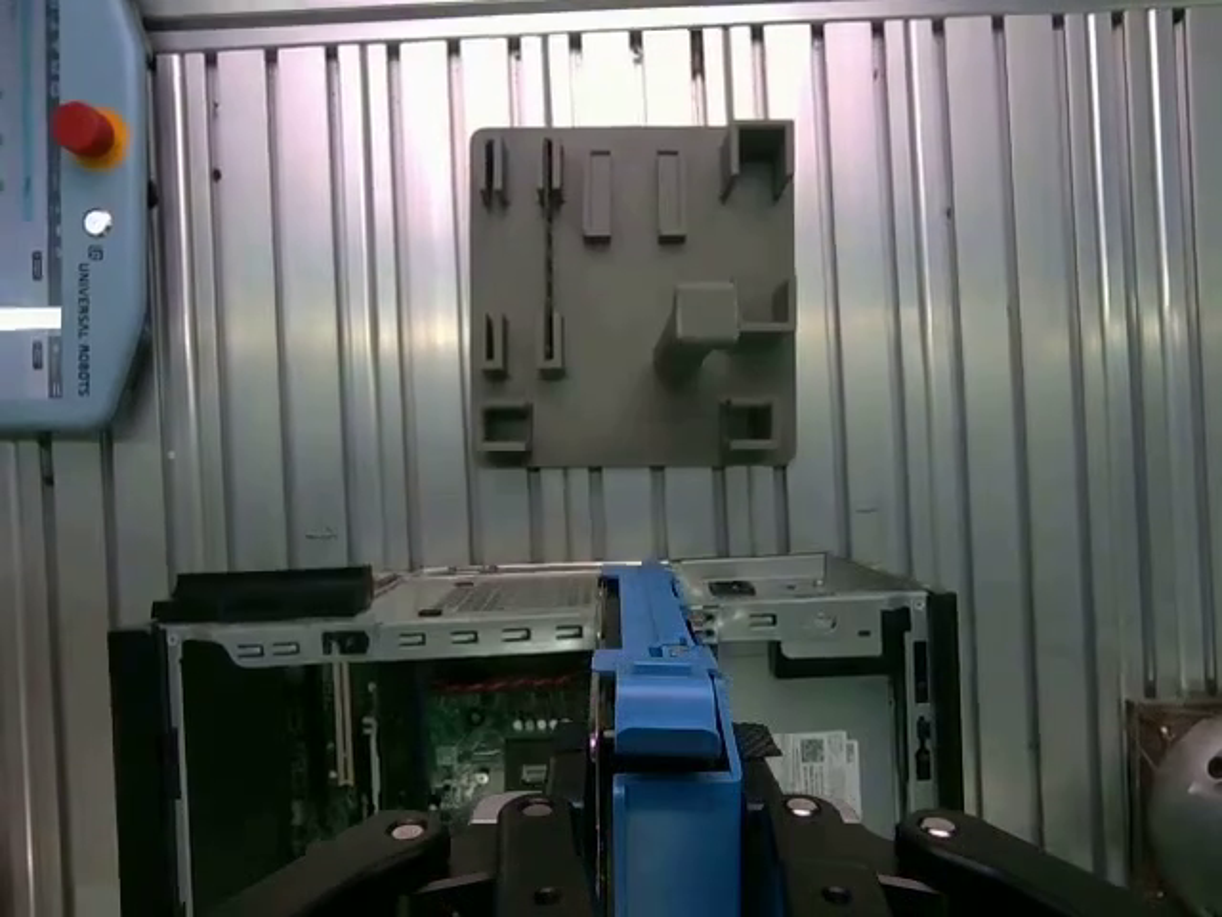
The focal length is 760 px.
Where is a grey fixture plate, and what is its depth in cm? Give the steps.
Location: (634, 295)
Endpoints: (632, 128), (632, 465)
Size in pixels = 465 - 128 = 337 px
Actual size ~ 21.6 cm
Distance = focal length * actual size / size in pixels = 760 * 21.6 / 337 = 48.7 cm
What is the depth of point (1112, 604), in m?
0.495
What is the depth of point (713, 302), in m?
0.346
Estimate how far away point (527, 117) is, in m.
0.496
